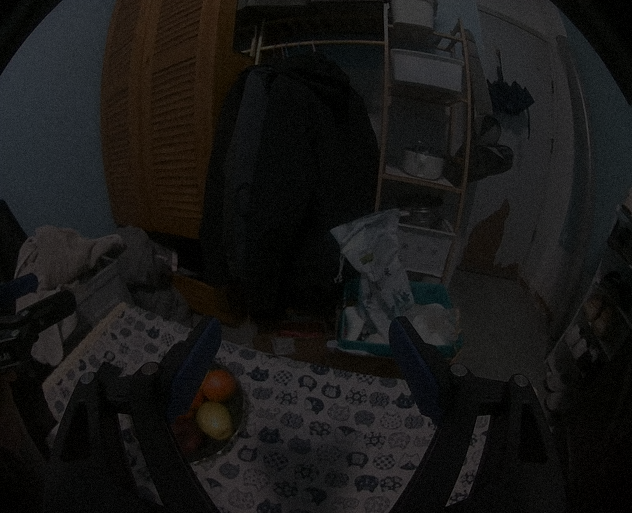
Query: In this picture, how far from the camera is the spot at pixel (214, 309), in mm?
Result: 1006 mm
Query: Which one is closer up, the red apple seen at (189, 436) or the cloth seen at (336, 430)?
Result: The red apple
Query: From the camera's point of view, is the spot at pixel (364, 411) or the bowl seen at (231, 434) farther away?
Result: The spot at pixel (364, 411)
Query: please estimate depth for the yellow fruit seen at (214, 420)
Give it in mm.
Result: 316 mm
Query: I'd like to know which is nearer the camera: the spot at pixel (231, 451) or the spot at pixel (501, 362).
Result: The spot at pixel (231, 451)
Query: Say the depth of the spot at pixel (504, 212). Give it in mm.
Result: 1252 mm
